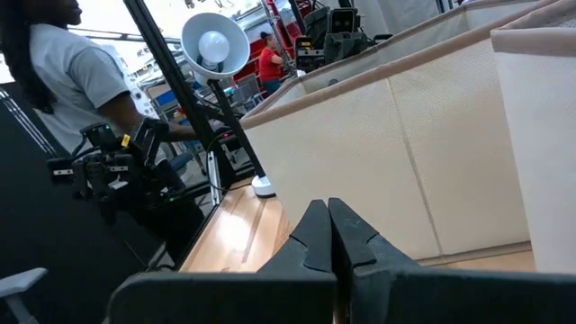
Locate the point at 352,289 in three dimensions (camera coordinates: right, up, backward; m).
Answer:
(0.014, -0.029, -0.066)

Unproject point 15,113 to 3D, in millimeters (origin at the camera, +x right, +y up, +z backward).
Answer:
(-2016, 364, -2111)

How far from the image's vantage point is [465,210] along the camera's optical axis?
8.57 inches

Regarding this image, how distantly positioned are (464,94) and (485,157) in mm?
50

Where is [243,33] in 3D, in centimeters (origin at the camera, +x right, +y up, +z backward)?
(-9.7, 26.3, -58.7)

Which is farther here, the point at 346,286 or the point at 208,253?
the point at 208,253

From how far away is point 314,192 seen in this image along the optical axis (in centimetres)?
23.4

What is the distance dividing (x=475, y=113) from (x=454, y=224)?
86 millimetres

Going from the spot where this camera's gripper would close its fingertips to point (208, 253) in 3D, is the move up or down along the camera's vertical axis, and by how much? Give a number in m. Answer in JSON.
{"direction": "down", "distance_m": 0.143}

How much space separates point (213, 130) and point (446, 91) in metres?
0.697

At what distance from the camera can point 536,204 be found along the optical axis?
0.156 meters

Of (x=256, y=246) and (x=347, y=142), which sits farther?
(x=256, y=246)

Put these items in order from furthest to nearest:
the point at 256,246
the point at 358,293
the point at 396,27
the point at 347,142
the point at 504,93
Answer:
the point at 396,27, the point at 256,246, the point at 347,142, the point at 504,93, the point at 358,293

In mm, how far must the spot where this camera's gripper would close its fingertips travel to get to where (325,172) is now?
118

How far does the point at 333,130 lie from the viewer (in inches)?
8.27

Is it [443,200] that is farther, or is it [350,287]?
[443,200]

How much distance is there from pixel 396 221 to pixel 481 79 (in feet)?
0.379

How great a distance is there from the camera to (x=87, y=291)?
2.163m

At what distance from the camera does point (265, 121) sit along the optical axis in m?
0.217

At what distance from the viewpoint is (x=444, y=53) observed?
0.180 metres

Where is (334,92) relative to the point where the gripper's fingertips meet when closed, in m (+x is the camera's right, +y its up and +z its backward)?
(0.019, 0.067, -0.090)

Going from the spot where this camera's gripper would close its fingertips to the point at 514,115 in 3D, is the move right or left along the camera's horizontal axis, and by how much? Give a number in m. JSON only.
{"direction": "right", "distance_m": 0.102}

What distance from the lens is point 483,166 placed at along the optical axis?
0.203 m

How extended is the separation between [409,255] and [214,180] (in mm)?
615

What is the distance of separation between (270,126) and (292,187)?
54 millimetres

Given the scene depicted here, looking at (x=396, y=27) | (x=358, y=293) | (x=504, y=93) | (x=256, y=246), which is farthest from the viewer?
(x=396, y=27)

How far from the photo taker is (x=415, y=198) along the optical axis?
0.710 feet
